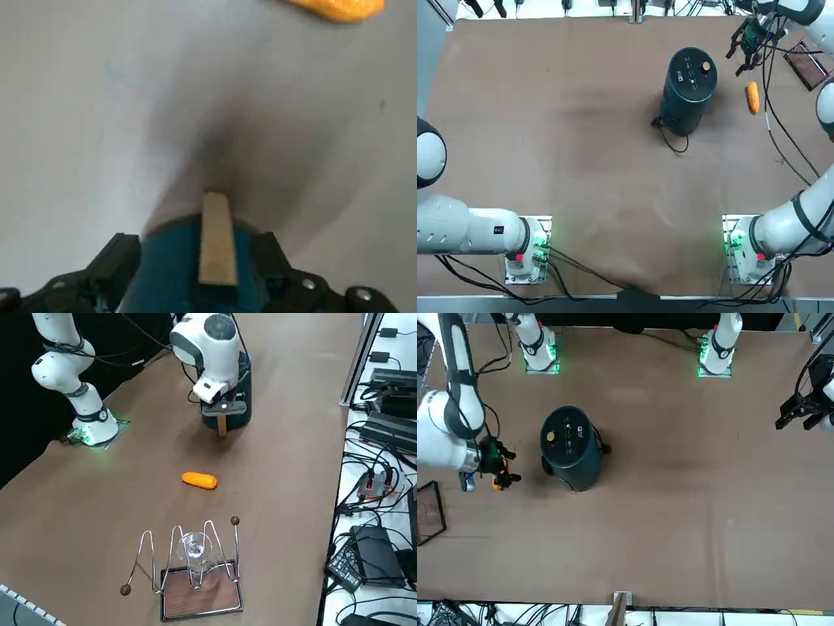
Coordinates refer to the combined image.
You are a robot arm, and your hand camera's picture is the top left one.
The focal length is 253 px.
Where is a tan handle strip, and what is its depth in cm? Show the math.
Position in the image: (214, 238)
Edges: (201, 238), (233, 239)
Size in the image = √((233 - 201)² + (239 - 238)²) = 32 px
Physical size ≈ 3.5 cm
Depth = focal length · physical size / size in the image = 253 · 3.5 / 32 = 27.7 cm
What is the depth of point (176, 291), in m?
0.26
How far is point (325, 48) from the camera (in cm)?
26.1
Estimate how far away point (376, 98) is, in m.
0.29
